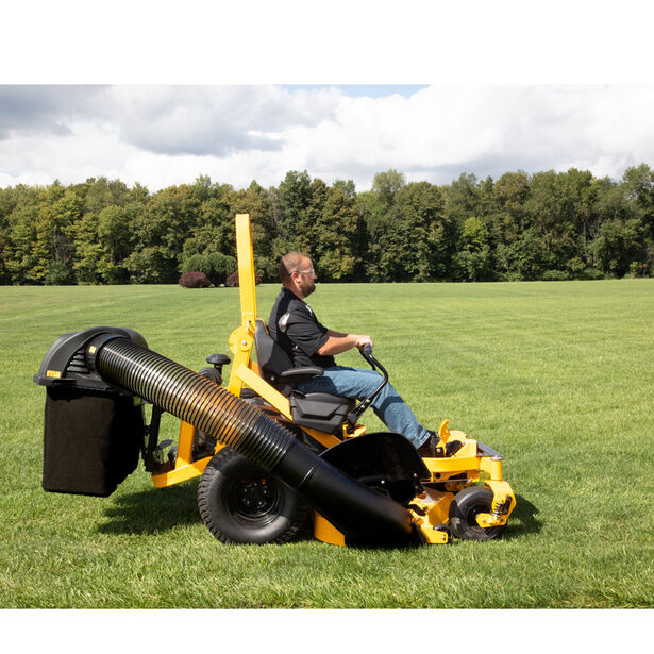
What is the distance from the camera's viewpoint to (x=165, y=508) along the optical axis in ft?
15.6

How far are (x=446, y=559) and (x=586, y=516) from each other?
1.40 m

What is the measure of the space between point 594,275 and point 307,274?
2504 inches

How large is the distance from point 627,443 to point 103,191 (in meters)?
48.0

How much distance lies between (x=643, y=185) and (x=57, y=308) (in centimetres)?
5298

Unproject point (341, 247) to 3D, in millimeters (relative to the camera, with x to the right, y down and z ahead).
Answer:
(1121, -6065, 50102)

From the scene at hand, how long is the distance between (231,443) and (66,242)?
1875 inches

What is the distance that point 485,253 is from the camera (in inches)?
2517

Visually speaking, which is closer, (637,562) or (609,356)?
(637,562)

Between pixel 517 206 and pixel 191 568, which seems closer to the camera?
pixel 191 568

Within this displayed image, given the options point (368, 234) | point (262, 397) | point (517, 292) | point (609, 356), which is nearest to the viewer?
point (262, 397)

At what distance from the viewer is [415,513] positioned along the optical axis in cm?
405

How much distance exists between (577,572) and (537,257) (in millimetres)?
64336

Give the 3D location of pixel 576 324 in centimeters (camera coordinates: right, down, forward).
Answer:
(683, -5, 1813)

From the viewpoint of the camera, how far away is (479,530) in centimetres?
409

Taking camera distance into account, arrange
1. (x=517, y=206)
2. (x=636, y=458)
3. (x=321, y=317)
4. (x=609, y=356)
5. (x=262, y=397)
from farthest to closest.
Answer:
(x=517, y=206)
(x=321, y=317)
(x=609, y=356)
(x=636, y=458)
(x=262, y=397)

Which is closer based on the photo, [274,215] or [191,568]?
[191,568]

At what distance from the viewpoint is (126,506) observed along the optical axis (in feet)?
15.9

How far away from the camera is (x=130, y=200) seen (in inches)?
1906

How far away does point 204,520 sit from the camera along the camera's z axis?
392 centimetres

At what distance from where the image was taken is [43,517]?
15.1 ft

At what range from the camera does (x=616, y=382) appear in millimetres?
9667

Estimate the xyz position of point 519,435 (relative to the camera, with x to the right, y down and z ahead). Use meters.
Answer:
(1.99, 1.12, 6.80)
